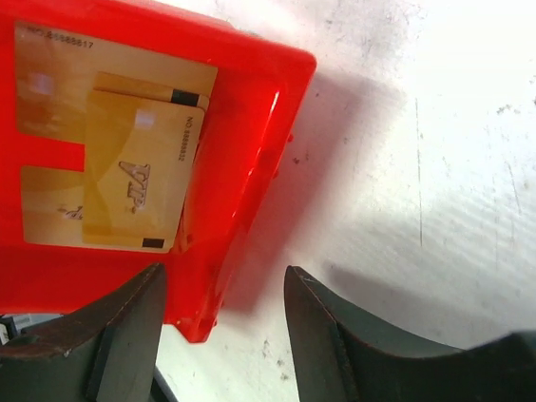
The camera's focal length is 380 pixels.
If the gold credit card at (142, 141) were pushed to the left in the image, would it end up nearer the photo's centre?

no

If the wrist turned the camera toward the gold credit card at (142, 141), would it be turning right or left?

left

